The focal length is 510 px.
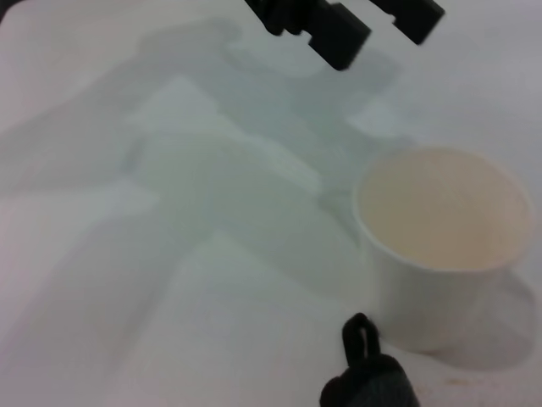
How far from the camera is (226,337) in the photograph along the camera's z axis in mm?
269

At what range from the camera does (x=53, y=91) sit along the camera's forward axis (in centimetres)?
44.2

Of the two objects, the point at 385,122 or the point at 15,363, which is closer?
the point at 15,363

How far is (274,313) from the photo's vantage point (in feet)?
0.908

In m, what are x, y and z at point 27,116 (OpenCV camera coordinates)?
(-0.202, -0.071, 0.419)

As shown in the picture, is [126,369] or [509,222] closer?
[509,222]

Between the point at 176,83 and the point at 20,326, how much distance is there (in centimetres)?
23.7

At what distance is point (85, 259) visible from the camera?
0.311m

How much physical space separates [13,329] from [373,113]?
27.9 centimetres

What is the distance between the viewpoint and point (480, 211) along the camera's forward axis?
22.3 centimetres

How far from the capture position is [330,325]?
0.270 m

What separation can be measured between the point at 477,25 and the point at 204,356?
1.251 ft

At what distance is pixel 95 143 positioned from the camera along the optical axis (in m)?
0.389

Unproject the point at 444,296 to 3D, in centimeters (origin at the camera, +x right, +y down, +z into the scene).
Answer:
(6.7, 3.6, 20.6)

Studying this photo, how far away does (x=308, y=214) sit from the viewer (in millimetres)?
324

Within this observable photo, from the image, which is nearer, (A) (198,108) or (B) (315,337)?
(B) (315,337)

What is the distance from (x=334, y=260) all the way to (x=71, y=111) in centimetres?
25.8

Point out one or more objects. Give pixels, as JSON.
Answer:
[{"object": "cup", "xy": [440, 246]}]
